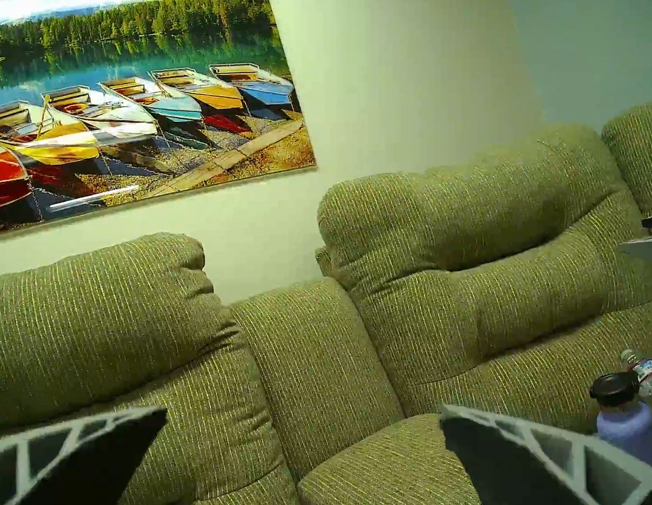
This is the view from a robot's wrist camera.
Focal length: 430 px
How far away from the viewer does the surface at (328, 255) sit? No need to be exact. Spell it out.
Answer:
one hundred four centimetres
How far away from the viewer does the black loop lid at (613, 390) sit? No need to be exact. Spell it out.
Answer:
forty-nine centimetres
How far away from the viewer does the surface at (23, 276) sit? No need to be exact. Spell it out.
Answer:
sixty-five centimetres
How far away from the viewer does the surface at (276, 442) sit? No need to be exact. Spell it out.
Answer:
seventy-one centimetres
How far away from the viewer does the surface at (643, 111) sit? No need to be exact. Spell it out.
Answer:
ninety-nine centimetres
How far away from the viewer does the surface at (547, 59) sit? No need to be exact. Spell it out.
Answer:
one hundred seventy centimetres
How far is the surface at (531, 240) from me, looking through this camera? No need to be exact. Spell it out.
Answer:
ninety-eight centimetres
